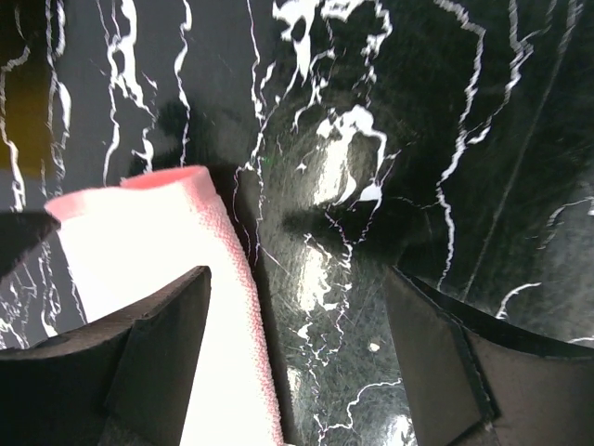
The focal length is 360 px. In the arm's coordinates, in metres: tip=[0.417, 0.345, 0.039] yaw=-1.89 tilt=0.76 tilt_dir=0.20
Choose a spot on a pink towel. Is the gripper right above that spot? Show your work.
Pink towel: at (133, 236)
Going straight down, the gripper lands at: (321, 256)
Error right in the picture ~ -0.116 m
Error up in the picture ~ 0.000 m
Picture right, in the arm's axes = (cos(yaw), sin(yaw)) = (cos(-1.89), sin(-1.89)) = (-0.314, -0.949)
Picture up, in the arm's axes = (-sin(yaw), cos(yaw)) = (0.949, -0.314)
Move = error right * picture right + error up * picture up = -0.116 * (-0.314, -0.949) + 0.000 * (0.949, -0.314) = (0.036, 0.110) m
Target = tip + move = (0.417, 0.345) + (0.036, 0.110) = (0.453, 0.455) m
Distance to move = sqrt(0.036**2 + 0.110**2) = 0.116 m
Lined up (within 0.02 m)? 0.116 >= 0.02, so no
